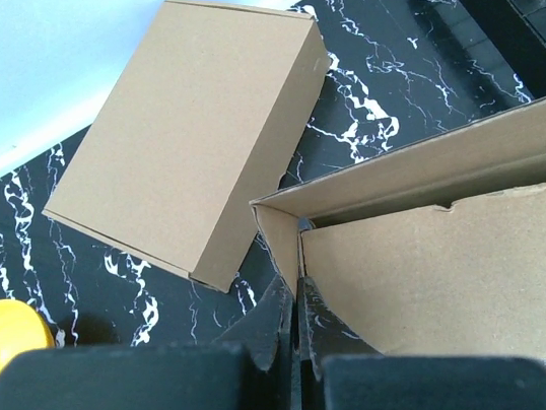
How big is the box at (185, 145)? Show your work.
Physical size ≈ 25.7 cm
Opposite edges: (134, 253), (251, 8)
Size in the image = √((251 − 134)² + (253 − 8)²) = 272 px
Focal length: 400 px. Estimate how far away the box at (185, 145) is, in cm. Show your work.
Depth = focal length × physical size / size in the image = 400 × 25.7 / 272 = 37.8 cm
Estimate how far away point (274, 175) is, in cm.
37.2
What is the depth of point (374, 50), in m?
0.40
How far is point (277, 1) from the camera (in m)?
0.46
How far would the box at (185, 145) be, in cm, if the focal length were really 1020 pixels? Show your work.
Depth = focal length × physical size / size in the image = 1020 × 25.7 / 272 = 96.4 cm
